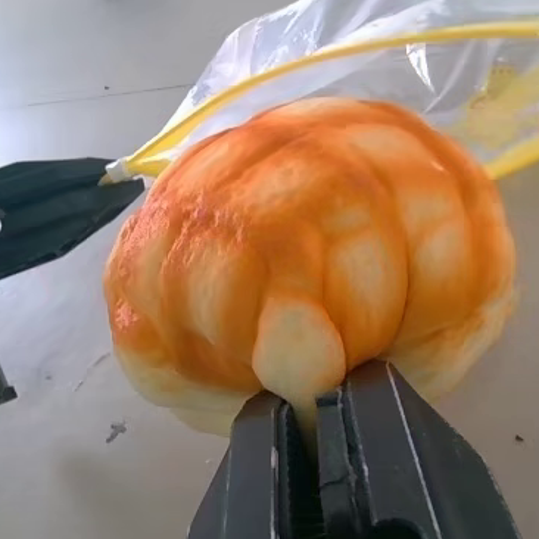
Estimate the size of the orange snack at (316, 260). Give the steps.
True size ≈ 7.1 cm
Edges: (109, 308), (503, 218)
Size in pixels = √((503 - 109)² + (308 - 218)²) = 404 px
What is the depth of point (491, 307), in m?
0.100
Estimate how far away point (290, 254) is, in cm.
8.1
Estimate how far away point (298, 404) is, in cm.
8.0
